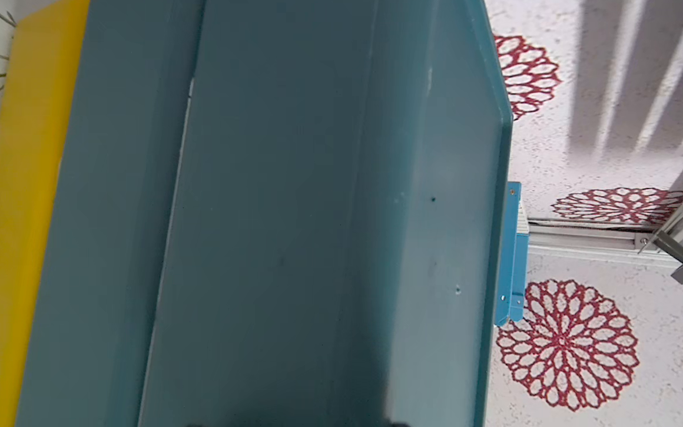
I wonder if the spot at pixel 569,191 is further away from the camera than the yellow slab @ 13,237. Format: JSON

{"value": true}

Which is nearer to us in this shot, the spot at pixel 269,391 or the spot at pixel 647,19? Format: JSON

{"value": "spot at pixel 269,391"}

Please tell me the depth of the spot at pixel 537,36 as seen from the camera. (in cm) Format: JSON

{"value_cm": 33.9}

